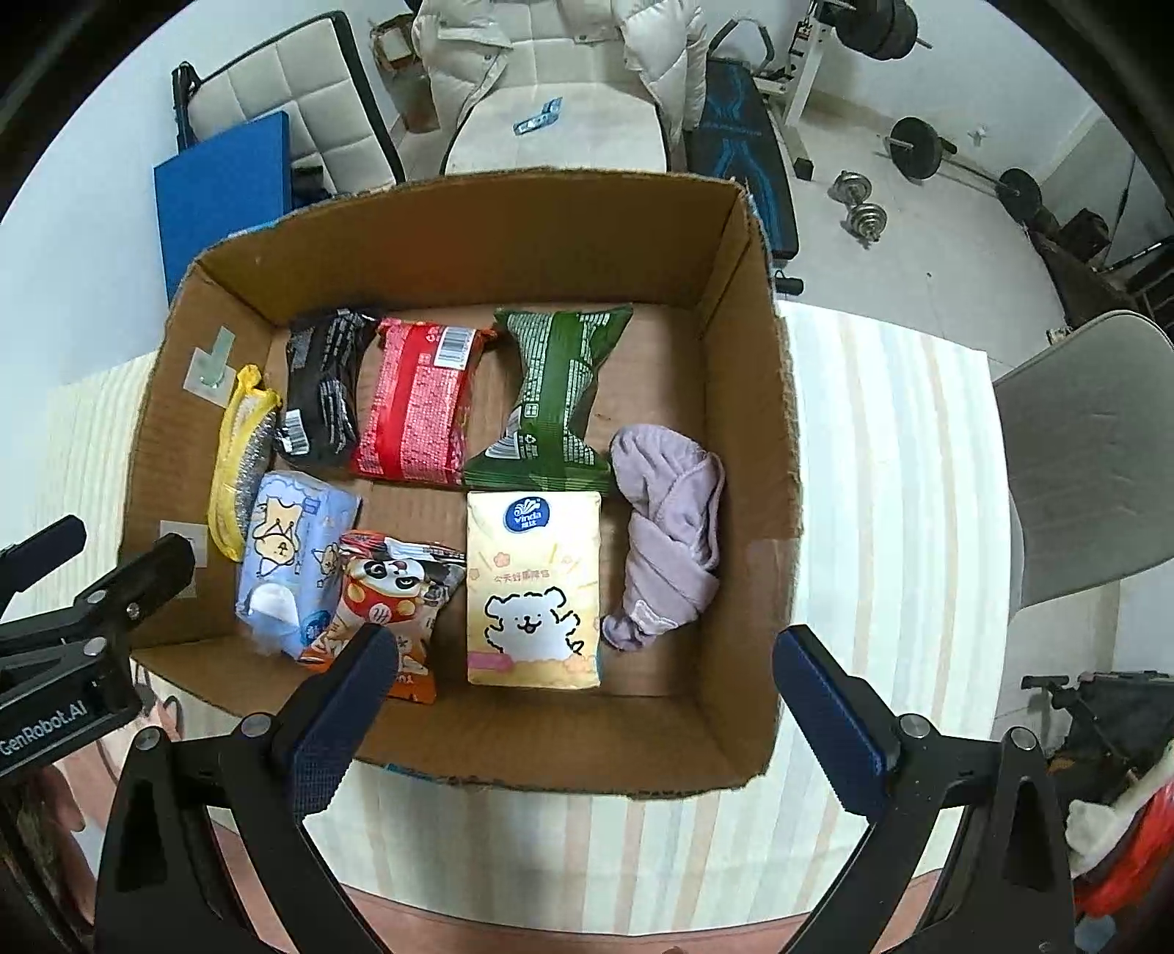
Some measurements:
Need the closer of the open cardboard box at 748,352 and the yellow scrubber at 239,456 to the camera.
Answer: The open cardboard box.
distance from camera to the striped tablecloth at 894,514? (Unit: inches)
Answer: It's 9.8 in away.
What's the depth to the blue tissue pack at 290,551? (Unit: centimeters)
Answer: The camera is 21.5 cm from the blue tissue pack at 290,551.
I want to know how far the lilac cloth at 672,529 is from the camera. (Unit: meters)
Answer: It's about 0.197 m away.
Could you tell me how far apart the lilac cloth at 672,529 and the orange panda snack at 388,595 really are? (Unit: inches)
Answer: The distance is about 5.6 in.
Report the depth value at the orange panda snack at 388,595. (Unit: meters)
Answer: Maybe 0.207 m.
